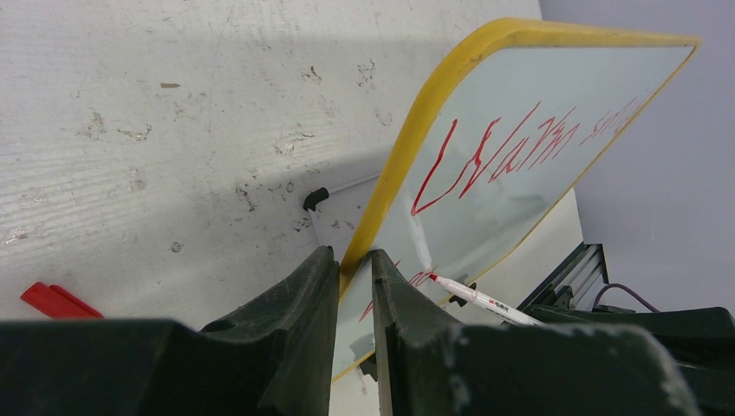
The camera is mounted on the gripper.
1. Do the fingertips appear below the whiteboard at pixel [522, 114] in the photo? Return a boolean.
true
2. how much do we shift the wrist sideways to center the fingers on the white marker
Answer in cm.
right 10.3
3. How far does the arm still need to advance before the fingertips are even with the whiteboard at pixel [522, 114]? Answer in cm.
4.5
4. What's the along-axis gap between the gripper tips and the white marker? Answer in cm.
2.8
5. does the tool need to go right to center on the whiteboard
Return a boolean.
true
